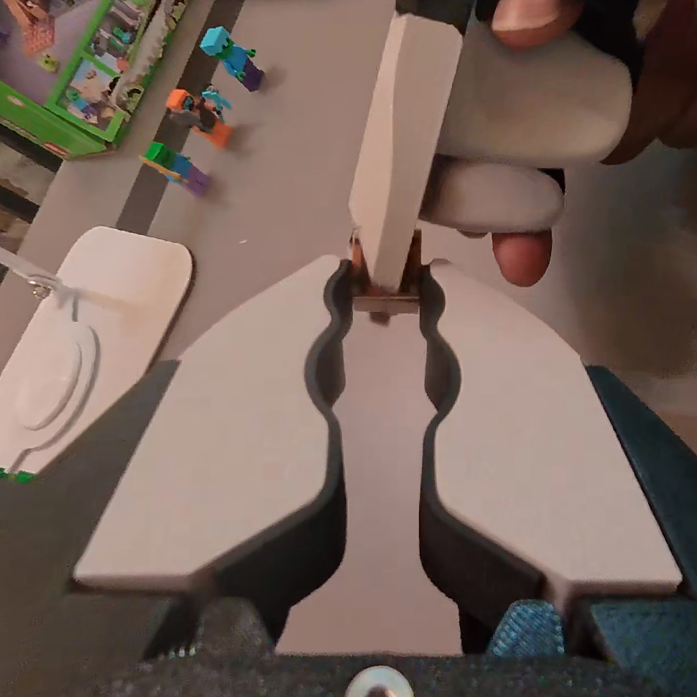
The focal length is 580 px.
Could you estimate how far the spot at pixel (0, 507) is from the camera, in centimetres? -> 28.4
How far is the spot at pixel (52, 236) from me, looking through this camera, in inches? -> 19.9
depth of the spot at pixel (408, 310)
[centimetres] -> 13.7
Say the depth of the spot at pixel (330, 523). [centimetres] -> 7.6
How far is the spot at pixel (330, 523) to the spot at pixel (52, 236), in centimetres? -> 50.8
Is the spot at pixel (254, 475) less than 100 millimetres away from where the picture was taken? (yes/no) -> Yes
